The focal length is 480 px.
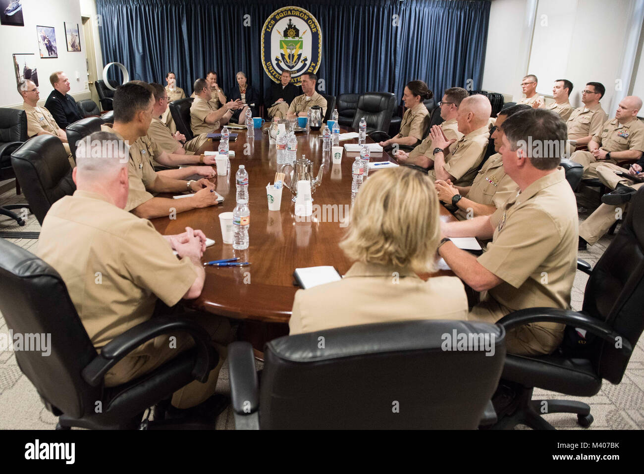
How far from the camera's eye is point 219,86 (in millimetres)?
8289

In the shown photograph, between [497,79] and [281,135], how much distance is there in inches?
227

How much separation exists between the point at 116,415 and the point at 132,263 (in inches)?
18.2

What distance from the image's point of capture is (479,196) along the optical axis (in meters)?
2.72

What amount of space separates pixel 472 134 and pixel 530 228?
1.68 metres

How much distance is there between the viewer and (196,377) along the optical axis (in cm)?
161

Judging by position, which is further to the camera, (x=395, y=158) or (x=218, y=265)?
(x=395, y=158)

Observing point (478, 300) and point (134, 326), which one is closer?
point (134, 326)

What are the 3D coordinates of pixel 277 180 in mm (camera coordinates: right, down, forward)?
(-205, -261, 2238)

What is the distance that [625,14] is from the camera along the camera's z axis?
209 inches

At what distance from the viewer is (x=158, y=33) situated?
822 cm

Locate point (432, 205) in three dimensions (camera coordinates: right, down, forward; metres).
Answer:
(0.25, -0.07, 1.09)

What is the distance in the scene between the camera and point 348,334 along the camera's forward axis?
87 cm

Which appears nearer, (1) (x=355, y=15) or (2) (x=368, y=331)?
(2) (x=368, y=331)

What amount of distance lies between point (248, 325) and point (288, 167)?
0.93 metres

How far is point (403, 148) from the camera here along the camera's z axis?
5367 millimetres

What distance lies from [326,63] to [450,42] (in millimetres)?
2167

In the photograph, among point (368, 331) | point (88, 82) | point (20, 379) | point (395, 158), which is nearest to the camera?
point (368, 331)

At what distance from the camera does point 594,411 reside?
2137mm

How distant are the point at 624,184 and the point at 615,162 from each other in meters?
0.58

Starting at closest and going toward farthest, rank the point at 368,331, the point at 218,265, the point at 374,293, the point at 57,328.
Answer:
the point at 368,331
the point at 374,293
the point at 57,328
the point at 218,265

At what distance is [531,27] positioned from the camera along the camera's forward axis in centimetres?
678

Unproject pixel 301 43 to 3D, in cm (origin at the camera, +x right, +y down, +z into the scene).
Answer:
(-34, -329, 825)
